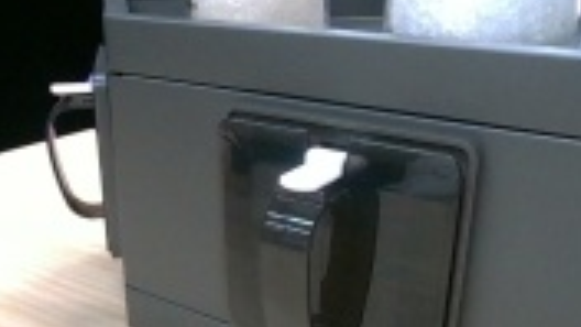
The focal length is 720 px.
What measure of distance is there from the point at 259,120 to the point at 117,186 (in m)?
0.082

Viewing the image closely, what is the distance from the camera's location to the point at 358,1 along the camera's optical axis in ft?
1.213

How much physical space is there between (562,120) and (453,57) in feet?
0.106

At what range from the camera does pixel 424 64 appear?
0.202 m

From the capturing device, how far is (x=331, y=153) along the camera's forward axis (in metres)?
0.203

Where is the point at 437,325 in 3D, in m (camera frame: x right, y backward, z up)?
(0.042, -0.207, -0.046)

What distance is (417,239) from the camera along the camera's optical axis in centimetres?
20.2

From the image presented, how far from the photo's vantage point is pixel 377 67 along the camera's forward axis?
0.684 ft

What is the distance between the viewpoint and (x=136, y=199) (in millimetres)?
273

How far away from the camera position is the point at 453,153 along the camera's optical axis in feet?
0.641

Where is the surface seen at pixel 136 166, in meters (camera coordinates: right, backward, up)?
(-0.058, -0.268, -0.001)

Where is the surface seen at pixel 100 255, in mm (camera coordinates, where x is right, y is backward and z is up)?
(-103, -382, -50)

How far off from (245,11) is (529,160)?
0.115m

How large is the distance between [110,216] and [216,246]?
62mm

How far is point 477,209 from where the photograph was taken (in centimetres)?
20.2

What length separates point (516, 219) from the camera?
0.197m

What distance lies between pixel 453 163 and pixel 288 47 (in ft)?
0.206

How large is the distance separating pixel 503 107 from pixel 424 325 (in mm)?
65
